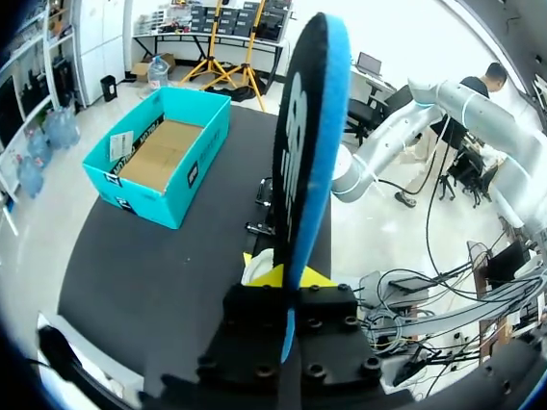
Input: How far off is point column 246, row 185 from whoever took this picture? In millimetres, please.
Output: 594 mm.
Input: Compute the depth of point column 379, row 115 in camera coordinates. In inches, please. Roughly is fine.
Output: 77 in.
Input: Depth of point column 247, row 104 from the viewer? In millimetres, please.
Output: 2272 mm.
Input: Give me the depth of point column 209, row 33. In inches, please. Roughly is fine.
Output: 76 in.
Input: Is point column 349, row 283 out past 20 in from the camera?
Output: Yes.
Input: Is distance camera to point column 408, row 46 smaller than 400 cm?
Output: Yes.
